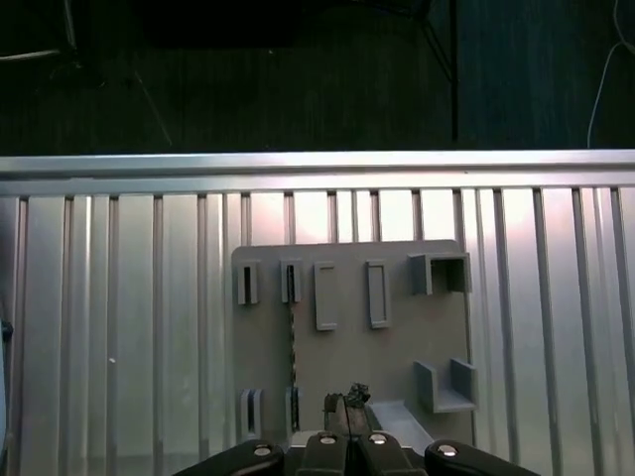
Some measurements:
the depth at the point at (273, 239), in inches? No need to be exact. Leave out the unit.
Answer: 14
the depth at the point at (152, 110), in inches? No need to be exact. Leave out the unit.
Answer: 45
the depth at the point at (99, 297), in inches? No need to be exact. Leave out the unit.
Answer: 14
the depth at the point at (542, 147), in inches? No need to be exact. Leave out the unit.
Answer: 48
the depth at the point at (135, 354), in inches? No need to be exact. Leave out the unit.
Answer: 14
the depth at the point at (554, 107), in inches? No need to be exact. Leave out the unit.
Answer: 49
